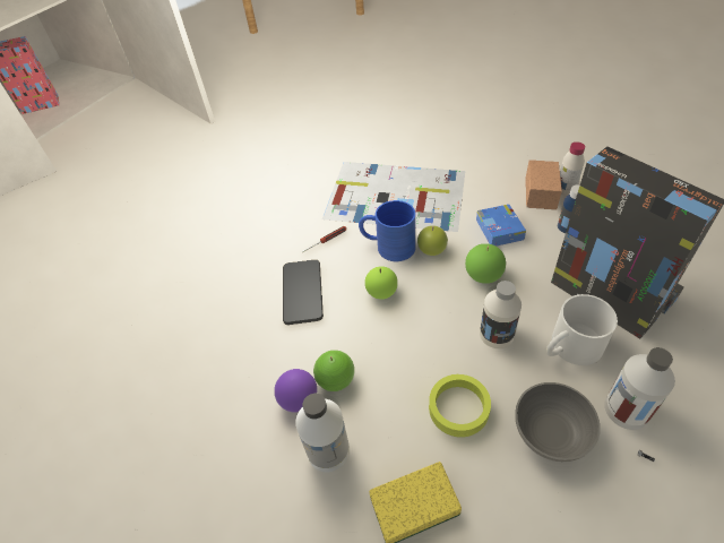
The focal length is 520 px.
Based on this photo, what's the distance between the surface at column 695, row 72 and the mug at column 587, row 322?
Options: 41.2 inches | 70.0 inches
41.2 inches
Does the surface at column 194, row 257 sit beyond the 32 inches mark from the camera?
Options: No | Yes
Yes
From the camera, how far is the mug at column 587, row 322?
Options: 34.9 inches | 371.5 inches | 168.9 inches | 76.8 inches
34.9 inches
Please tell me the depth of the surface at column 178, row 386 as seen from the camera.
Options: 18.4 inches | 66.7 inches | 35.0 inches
35.0 inches
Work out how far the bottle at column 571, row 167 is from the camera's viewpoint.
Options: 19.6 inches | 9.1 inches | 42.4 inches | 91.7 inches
42.4 inches
